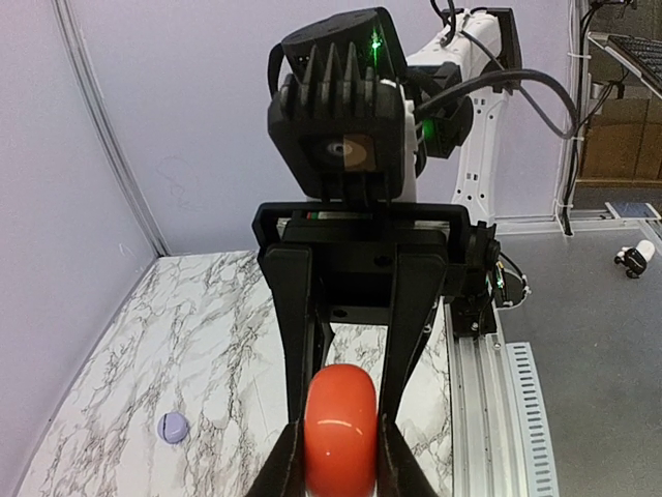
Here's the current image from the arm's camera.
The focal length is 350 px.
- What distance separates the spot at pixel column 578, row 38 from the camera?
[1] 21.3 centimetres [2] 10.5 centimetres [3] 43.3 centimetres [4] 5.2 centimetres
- [3]
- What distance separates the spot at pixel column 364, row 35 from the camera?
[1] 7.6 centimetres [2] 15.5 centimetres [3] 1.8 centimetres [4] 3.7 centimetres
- [2]
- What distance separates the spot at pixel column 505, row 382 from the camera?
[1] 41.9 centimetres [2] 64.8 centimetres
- [1]
